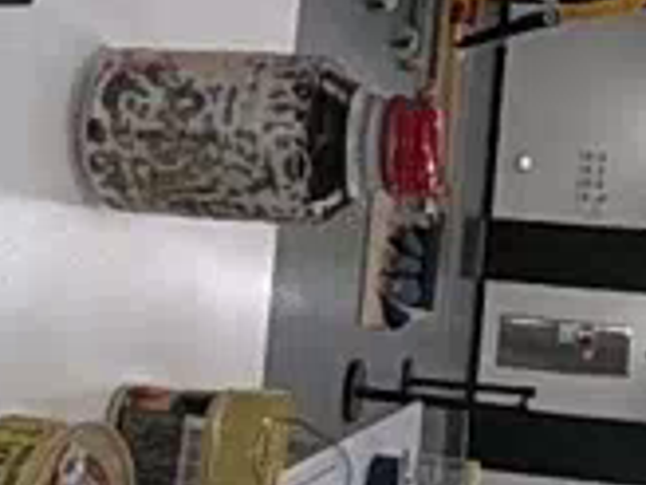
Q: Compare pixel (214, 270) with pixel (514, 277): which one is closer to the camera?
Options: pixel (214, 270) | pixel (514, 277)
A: pixel (214, 270)
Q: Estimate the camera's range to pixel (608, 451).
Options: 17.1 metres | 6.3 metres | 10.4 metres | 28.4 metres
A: 10.4 metres
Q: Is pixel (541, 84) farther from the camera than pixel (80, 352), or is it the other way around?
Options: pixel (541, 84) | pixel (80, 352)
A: pixel (541, 84)
